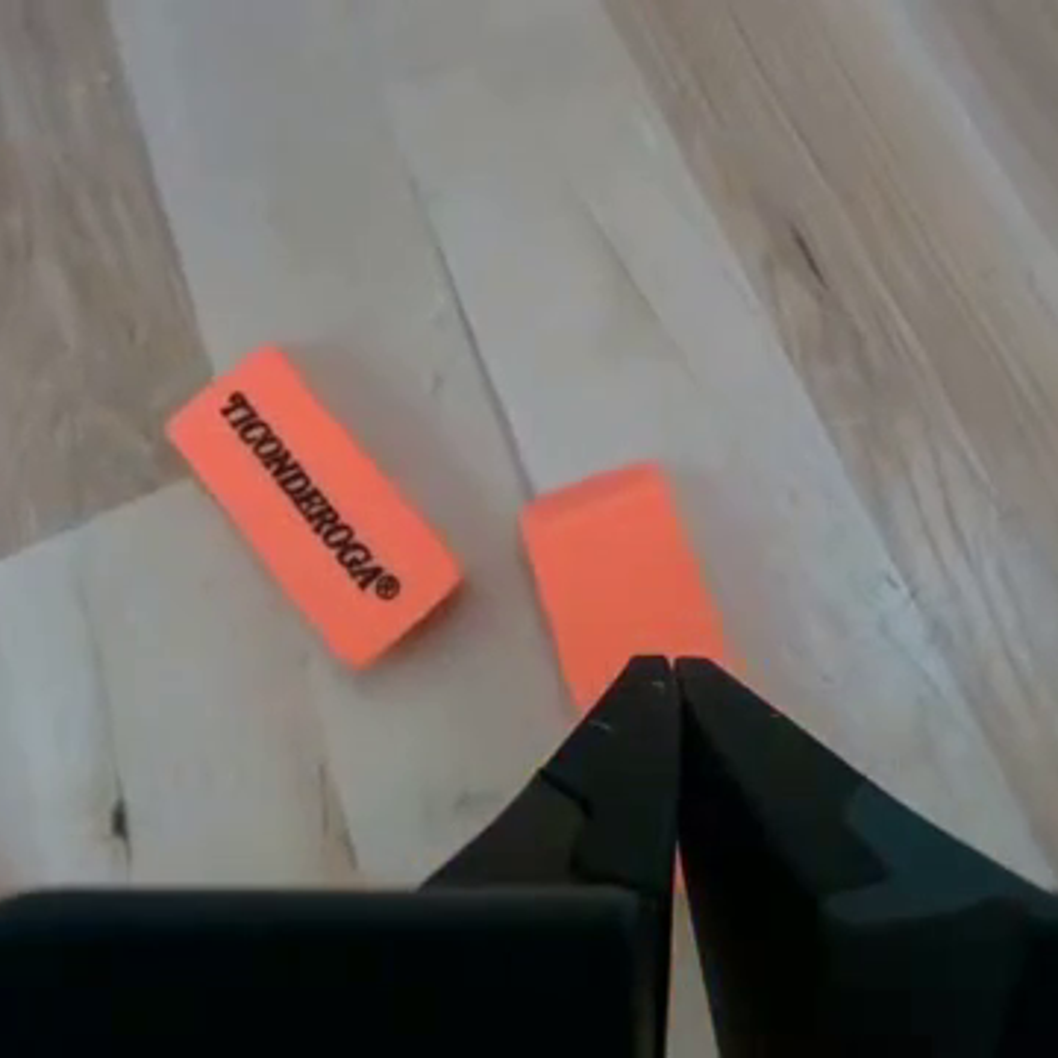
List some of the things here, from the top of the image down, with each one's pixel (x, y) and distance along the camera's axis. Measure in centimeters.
- orange eraser: [345, 545]; 13.8 cm
- orange eraser: [612, 562]; 13.1 cm

